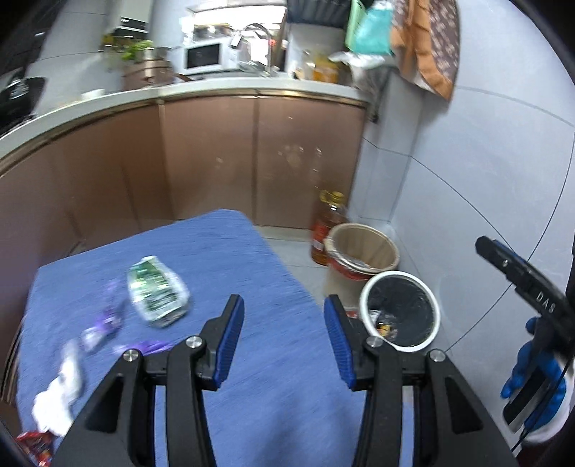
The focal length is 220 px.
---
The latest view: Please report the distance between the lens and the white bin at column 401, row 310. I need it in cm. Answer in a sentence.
The distance between the lens and the white bin at column 401, row 310 is 63.7 centimeters.

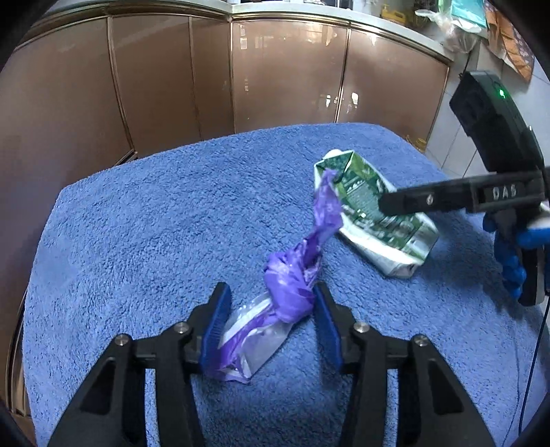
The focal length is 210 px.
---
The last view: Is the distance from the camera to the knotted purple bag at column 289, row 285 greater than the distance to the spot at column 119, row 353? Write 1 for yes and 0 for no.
1

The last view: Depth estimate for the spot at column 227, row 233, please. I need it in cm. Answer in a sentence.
As far as I can tell, the spot at column 227, row 233 is 15.9 centimeters from the camera.

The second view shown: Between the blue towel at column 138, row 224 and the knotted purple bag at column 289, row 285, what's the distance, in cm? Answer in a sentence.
The knotted purple bag at column 289, row 285 lies at a distance from the blue towel at column 138, row 224 of about 14.5 centimeters.

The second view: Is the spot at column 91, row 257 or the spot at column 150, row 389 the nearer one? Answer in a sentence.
In the depth comparison of the spot at column 91, row 257 and the spot at column 150, row 389, the closer one is the spot at column 150, row 389.

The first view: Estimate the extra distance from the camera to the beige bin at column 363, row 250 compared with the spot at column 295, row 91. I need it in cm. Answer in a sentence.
Relative to the spot at column 295, row 91, the beige bin at column 363, row 250 is further back by 19.1 centimeters.

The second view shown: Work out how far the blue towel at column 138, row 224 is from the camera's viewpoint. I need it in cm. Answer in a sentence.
The blue towel at column 138, row 224 sits 16.0 centimeters from the camera.

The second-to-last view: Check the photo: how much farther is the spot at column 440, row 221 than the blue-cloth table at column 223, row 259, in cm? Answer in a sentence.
Along the optical axis, the spot at column 440, row 221 is offset behind the blue-cloth table at column 223, row 259 by 13.9 centimeters.

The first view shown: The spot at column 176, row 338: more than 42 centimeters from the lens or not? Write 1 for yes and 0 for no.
0

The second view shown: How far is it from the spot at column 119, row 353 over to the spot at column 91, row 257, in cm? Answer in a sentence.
The real-world distance between the spot at column 119, row 353 and the spot at column 91, row 257 is approximately 13.4 centimeters.

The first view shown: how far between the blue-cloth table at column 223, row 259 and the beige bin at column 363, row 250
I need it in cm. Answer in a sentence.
Between the blue-cloth table at column 223, row 259 and the beige bin at column 363, row 250, the distance is 69.2 centimeters.

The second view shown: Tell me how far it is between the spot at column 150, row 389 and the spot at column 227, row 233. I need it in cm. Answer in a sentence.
The 3D distance between the spot at column 150, row 389 and the spot at column 227, row 233 comes to 12.5 centimeters.

